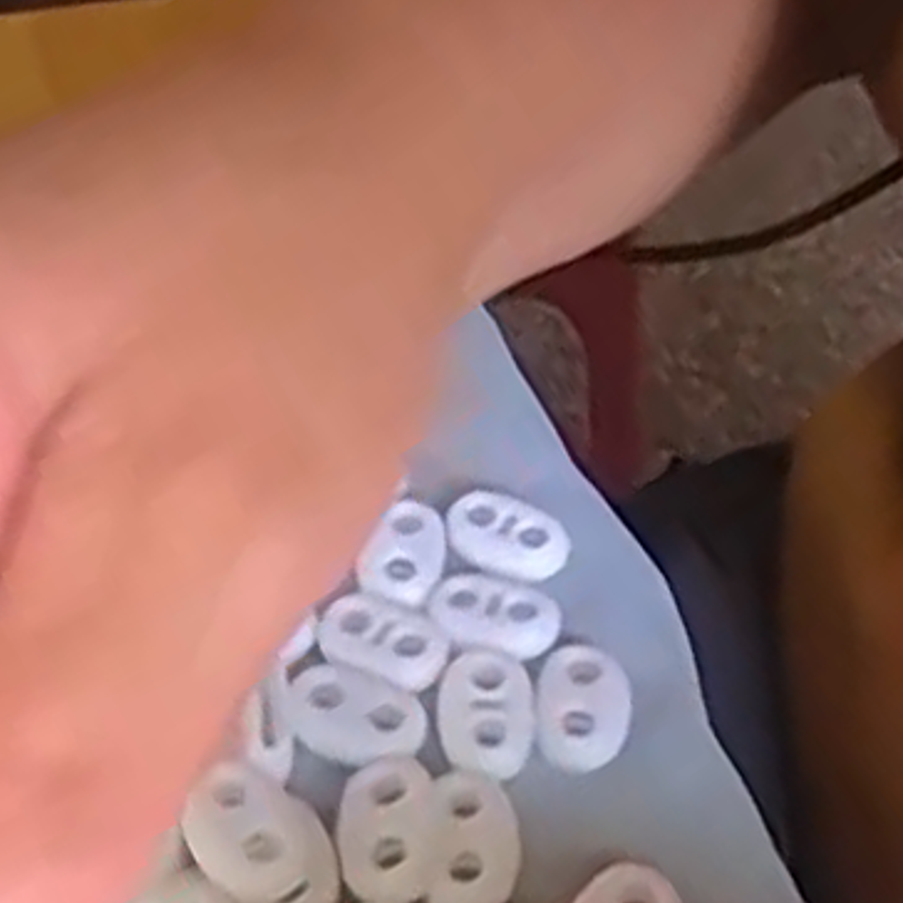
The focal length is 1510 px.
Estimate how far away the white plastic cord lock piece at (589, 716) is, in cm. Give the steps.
Endpoints: (583, 644), (583, 773)
Physical size ~ 2.1 cm
Size in the image = 773 - 644 = 129 px
Distance = focal length * physical size / size in the image = 1510 * 2.1 / 129 = 24.6 cm
